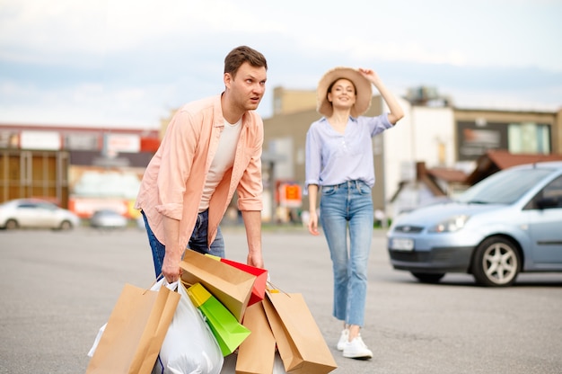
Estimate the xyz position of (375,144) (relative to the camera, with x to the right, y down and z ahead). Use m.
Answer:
(7.30, -3.29, 66.56)

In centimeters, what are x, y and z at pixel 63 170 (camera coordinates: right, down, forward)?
(-1816, -139, 7200)

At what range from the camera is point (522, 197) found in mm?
12195

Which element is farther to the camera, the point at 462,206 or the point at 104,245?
the point at 104,245

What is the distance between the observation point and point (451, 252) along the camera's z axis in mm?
11781

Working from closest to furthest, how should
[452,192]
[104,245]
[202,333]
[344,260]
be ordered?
[202,333]
[344,260]
[104,245]
[452,192]

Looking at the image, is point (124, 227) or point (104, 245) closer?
point (104, 245)

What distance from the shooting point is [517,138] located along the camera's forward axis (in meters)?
72.1

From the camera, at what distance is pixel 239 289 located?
13.8 ft

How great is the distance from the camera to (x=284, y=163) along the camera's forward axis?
79438 mm

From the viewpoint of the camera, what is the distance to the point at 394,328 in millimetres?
7828

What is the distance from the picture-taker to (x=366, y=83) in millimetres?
6930

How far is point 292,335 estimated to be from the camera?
4.39 m

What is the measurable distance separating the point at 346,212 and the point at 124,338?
274 cm

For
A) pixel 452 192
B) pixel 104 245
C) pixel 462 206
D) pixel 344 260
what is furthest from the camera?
pixel 452 192

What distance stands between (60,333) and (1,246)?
17.6 metres

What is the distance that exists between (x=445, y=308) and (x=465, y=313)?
0.41m

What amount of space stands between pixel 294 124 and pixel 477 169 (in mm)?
32077

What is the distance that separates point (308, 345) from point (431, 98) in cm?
6778

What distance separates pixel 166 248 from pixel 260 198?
73 cm

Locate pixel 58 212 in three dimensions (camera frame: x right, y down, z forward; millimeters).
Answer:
(-11375, 1310, 44188)

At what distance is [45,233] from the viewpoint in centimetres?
3922

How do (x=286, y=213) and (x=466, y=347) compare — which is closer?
(x=466, y=347)
